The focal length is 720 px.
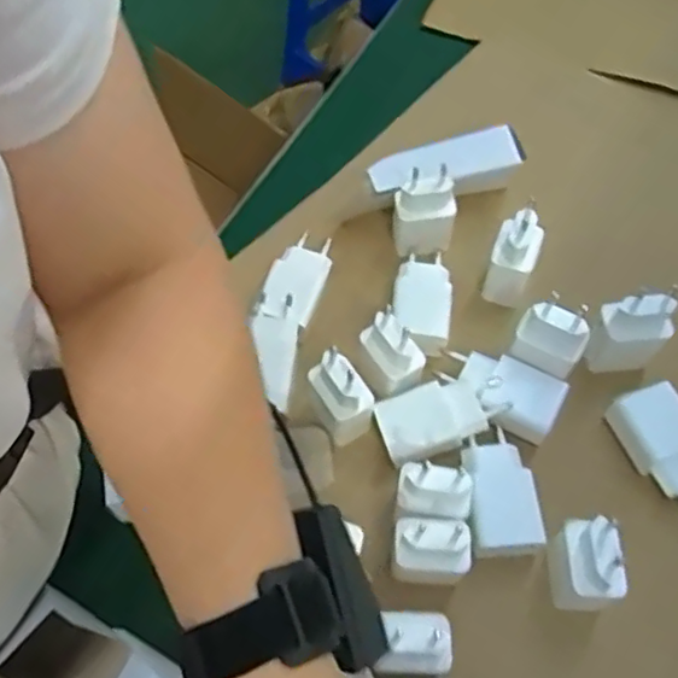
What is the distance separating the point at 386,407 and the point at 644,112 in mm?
374

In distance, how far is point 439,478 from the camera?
0.39 metres

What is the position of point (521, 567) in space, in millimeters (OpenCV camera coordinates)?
(108, 137, 438)

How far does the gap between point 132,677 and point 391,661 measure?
132 mm

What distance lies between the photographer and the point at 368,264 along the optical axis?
0.53 m

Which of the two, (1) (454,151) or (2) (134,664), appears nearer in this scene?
(2) (134,664)

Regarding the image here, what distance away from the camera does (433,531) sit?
1.225ft

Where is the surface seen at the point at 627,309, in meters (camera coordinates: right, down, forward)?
(0.170, -0.017, 0.443)

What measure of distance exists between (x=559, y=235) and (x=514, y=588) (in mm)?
284

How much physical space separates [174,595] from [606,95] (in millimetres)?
558

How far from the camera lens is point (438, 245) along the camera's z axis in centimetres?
52.1

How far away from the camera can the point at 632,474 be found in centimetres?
45.8

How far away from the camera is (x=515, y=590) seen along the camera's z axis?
0.44 meters

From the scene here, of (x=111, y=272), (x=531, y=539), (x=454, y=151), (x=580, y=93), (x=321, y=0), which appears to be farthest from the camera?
(x=321, y=0)

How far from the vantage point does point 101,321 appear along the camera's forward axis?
0.28 meters

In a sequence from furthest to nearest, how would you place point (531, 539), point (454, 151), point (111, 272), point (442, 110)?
1. point (442, 110)
2. point (454, 151)
3. point (531, 539)
4. point (111, 272)

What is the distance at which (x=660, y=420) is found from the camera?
1.462 feet

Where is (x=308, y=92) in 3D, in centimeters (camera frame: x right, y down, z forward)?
(-5.5, -41.7, 123.6)

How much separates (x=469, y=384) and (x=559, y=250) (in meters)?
0.20

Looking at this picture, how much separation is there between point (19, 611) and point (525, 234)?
1.174 ft

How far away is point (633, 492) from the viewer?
17.90 inches

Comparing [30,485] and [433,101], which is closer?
[30,485]

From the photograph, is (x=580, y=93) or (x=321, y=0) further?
(x=321, y=0)
